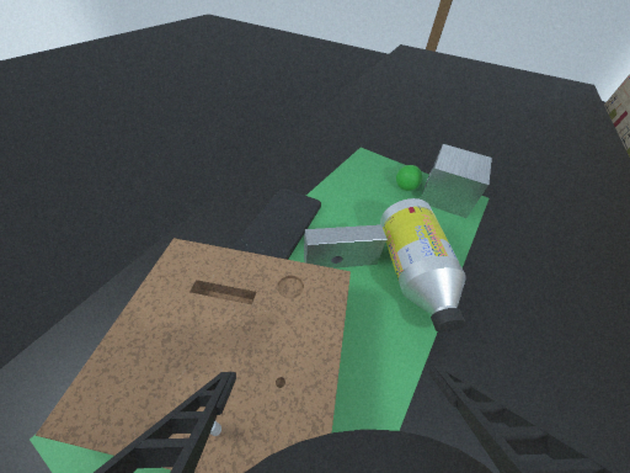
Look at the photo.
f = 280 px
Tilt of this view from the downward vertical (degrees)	42
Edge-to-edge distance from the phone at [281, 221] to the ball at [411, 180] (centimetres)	14
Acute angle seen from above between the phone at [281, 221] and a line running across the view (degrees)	67
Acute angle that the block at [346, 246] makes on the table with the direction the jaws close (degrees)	6
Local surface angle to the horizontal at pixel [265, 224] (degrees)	0
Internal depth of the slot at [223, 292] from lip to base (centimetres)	2
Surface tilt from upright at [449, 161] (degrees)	90
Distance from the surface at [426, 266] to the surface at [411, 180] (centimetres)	20
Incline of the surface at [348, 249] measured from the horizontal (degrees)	89
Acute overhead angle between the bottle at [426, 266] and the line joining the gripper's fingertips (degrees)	87
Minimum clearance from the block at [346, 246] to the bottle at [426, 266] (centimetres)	1
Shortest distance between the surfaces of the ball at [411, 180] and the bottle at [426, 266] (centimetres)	9
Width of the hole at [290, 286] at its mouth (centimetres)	3
